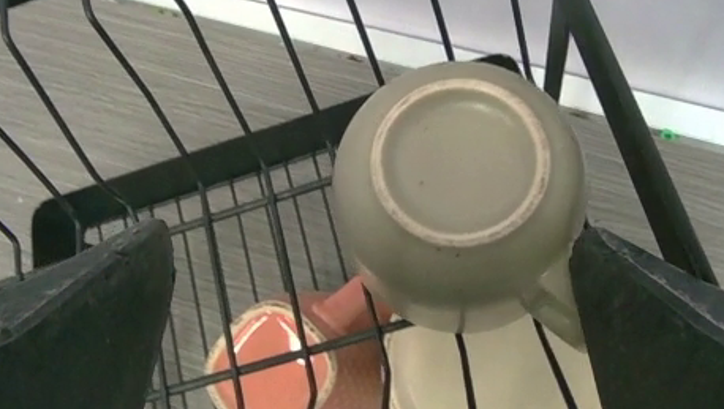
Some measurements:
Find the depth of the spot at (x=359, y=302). 29.7 centimeters
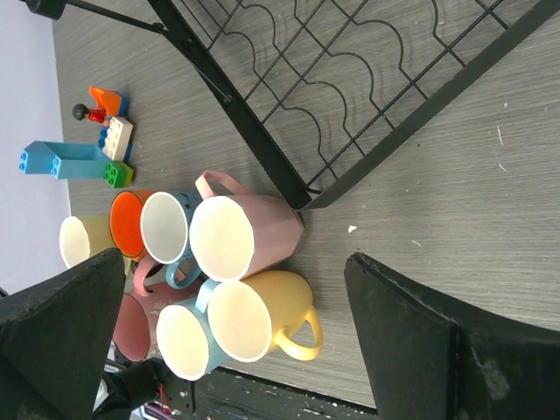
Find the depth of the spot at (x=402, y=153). 37.4 centimeters
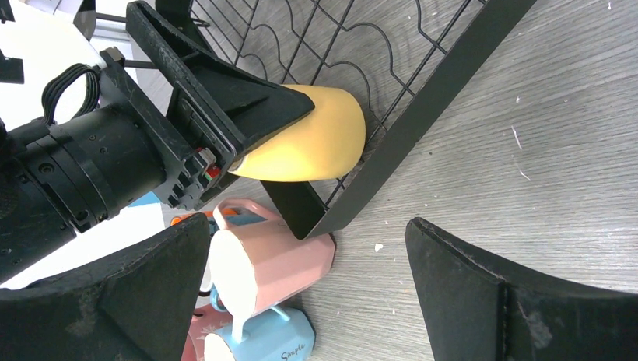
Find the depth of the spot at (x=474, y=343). 8.8 centimeters
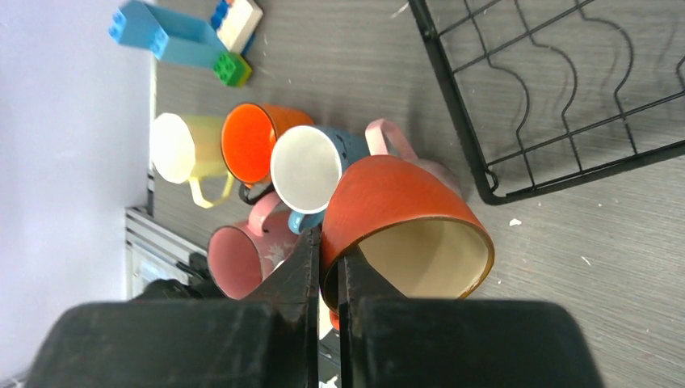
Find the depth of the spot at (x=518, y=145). 32.0 centimeters
